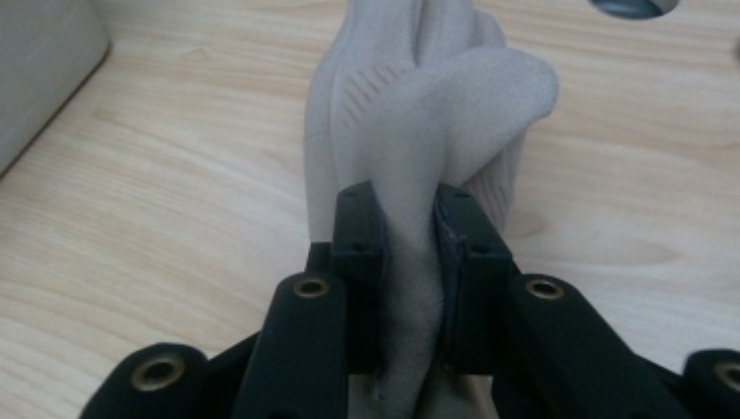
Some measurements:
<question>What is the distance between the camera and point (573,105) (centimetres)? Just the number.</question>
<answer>22.1</answer>
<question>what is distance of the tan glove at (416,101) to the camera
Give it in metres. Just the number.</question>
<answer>0.101</answer>
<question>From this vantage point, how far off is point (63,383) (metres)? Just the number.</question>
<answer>0.179</answer>
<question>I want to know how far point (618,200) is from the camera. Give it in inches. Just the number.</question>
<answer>7.6</answer>
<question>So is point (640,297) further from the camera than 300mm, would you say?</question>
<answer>no</answer>
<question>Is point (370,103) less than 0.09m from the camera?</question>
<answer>no</answer>
